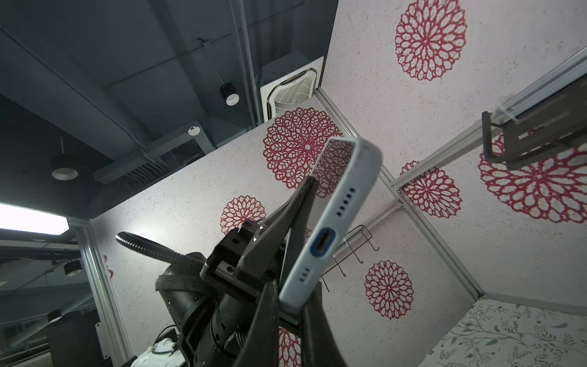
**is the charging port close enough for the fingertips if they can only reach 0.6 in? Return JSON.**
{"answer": false}

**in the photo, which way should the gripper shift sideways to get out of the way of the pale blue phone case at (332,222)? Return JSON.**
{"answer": "left"}

